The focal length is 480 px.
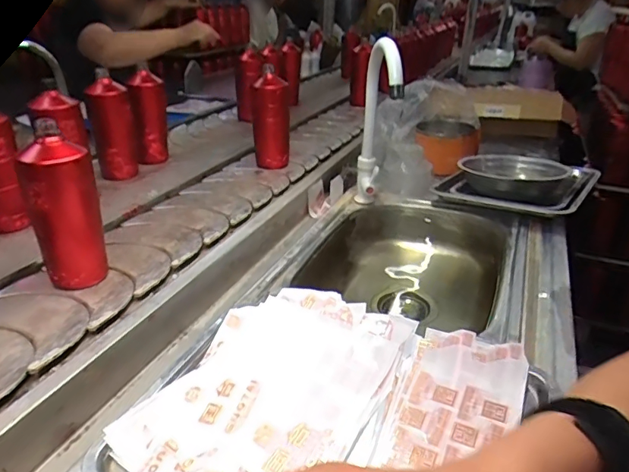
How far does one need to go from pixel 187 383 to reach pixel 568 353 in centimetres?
43.1

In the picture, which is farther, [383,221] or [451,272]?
[383,221]

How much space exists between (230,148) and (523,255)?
2.337ft

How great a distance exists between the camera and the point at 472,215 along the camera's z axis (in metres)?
0.950

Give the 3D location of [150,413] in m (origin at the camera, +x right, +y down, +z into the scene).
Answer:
(-0.161, 0.174, 0.471)

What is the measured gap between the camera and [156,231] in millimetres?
818

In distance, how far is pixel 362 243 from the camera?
939 mm

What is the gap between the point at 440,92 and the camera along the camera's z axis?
1.245m

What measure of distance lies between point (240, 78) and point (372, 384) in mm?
1199

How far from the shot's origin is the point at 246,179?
3.459ft

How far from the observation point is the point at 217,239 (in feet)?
2.545

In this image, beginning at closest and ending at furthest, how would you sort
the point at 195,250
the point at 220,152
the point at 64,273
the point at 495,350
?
the point at 495,350
the point at 64,273
the point at 195,250
the point at 220,152

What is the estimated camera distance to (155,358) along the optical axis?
23.98 inches

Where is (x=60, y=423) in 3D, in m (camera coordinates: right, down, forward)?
(-0.254, 0.187, 0.478)

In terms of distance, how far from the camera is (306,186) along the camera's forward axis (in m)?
1.020

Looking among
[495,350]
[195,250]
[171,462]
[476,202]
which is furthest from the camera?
[476,202]

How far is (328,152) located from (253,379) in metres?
0.791

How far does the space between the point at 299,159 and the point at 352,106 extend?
2.143ft

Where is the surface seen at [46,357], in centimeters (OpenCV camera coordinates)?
(-28.8, 13.0, 51.5)

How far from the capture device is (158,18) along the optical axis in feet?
7.875

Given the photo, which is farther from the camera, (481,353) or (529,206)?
(529,206)

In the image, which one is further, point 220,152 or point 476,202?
point 220,152

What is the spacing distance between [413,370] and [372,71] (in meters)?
0.551
